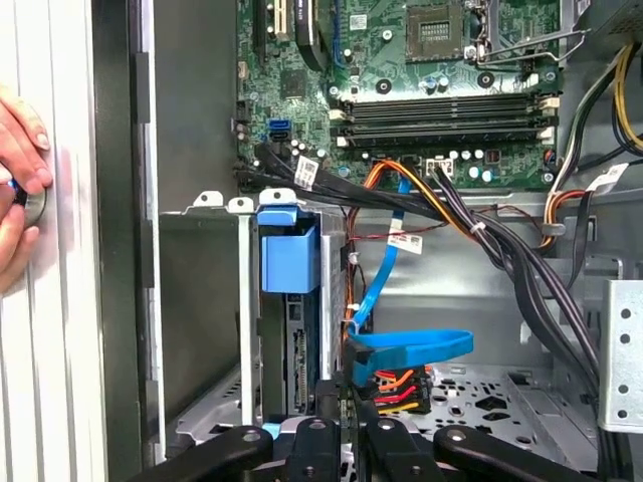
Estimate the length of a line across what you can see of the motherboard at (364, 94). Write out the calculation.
Actual size: about 24.2 cm
Endpoints: (238, 94), (558, 94)
Size in pixels = 558 - 238 = 320 px
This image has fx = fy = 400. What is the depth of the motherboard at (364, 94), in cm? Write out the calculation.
Depth = focal length * actual size / size in pixels = 400 * 24.2 / 320 = 30.2 cm
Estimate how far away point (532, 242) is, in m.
0.30
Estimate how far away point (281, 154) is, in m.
0.30
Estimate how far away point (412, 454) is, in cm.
9.5
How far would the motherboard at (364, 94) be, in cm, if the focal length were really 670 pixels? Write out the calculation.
Depth = focal length * actual size / size in pixels = 670 * 24.2 / 320 = 50.7 cm
